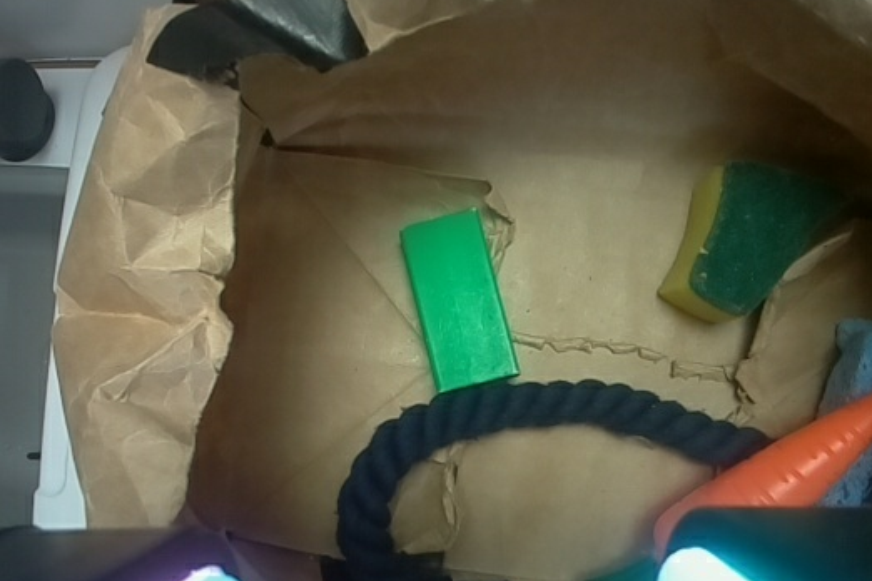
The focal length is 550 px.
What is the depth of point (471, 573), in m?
0.209
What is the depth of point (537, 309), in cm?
21.1
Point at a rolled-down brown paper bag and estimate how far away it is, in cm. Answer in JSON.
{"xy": [137, 264], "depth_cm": 10.8}
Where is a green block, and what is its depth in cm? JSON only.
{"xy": [456, 296], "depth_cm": 19.3}
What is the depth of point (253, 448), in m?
0.214
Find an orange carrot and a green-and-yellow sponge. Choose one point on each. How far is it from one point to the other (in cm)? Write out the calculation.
Orange carrot: pixel (777, 471), depth: about 17.4 cm
Green-and-yellow sponge: pixel (744, 237), depth: about 17.9 cm
Difference in the image plane: about 7.8 cm
Depth difference = 17.9 - 17.4 = 0.5 cm
Straight-line distance = sqrt(difference in the image plane^2 + depth difference^2) = sqrt(7.8^2 + 0.5^2) = 7.8 cm
